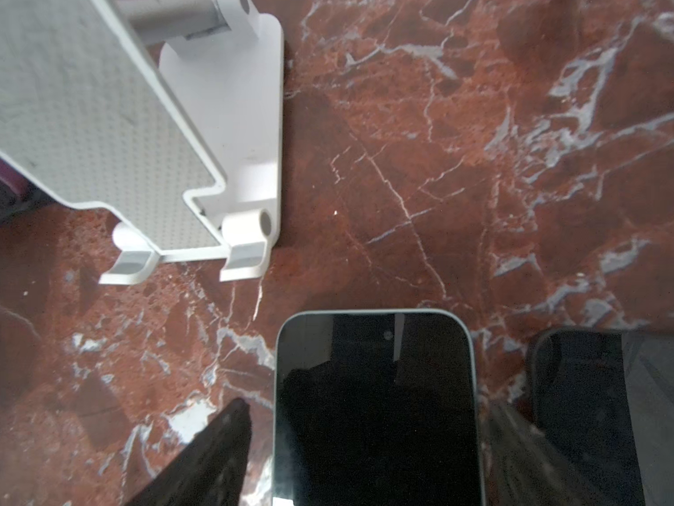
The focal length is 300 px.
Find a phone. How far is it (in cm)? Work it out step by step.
Pixel: (376, 440)
Edges: (275, 407), (476, 407)
Size in pixels = 476 - 275 = 201 px
True size: about 7.0 cm
Distance = focal length * true size / size in pixels = 300 * 7.0 / 201 = 10.4 cm
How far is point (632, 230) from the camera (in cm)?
10.7
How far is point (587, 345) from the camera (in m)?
0.095
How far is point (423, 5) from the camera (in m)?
0.139
